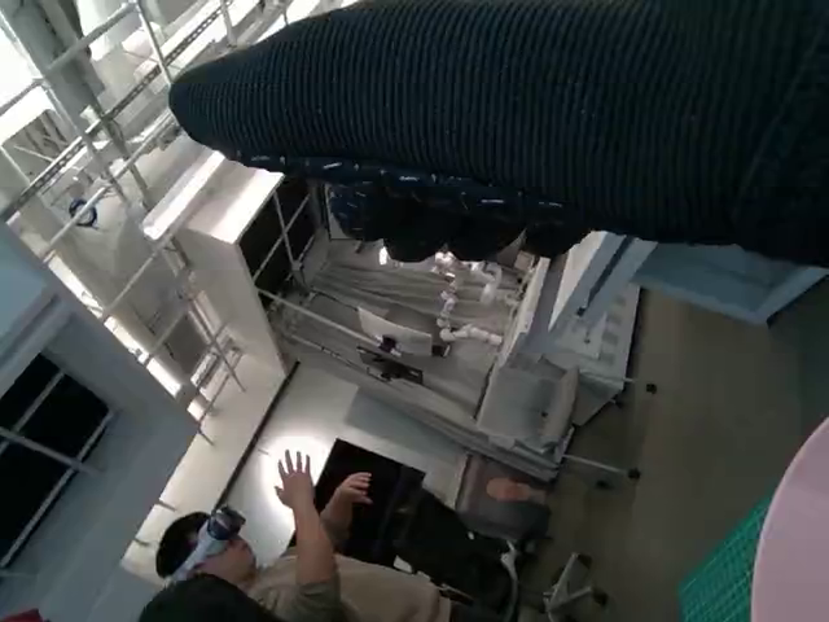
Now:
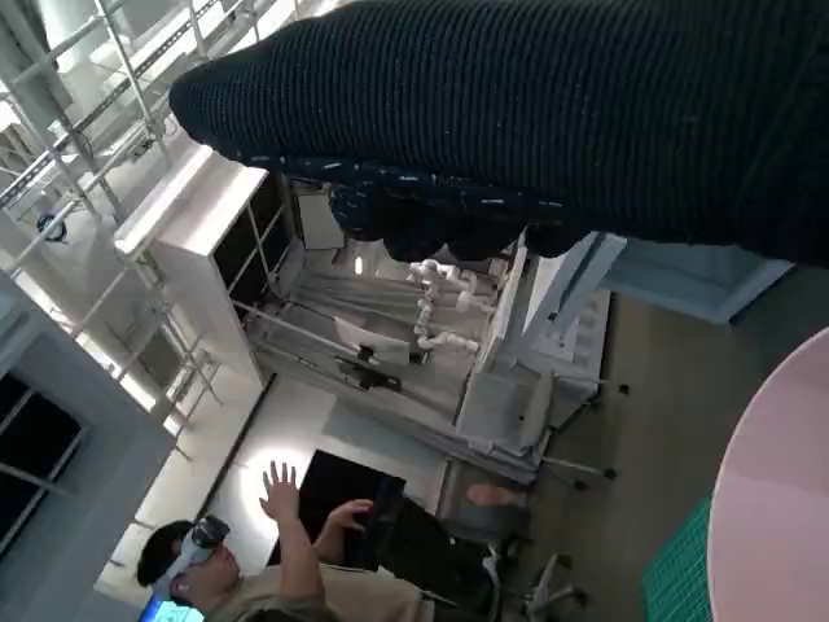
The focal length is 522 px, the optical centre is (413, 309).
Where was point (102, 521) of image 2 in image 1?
[128, 501]
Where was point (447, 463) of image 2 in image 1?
[467, 457]
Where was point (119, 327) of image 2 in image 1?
[146, 312]
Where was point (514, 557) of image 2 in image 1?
[533, 554]
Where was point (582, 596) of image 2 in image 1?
[602, 597]
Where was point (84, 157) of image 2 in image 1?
[116, 143]
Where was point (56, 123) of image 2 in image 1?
[88, 110]
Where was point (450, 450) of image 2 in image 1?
[470, 444]
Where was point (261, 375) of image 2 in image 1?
[283, 363]
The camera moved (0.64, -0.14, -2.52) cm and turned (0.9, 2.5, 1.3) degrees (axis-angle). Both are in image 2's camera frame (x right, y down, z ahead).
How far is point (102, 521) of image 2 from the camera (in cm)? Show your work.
Same point in image 1: (128, 501)
Lens distortion: small
Without the rotation = (128, 501) rotated by (-0.9, -2.5, -1.3) degrees = (101, 522)
Parallax in x = 101 − 102 = -1 px, too small to triangulate
Depth ≈ 299.3 cm
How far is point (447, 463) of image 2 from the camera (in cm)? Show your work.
Same point in image 1: (467, 457)
Lens distortion: small
Without the rotation = (467, 457) rotated by (-0.9, -2.5, -1.3) degrees = (448, 464)
Parallax in x = 448 − 447 = 1 px, too small to triangulate
Depth ≈ 434.6 cm
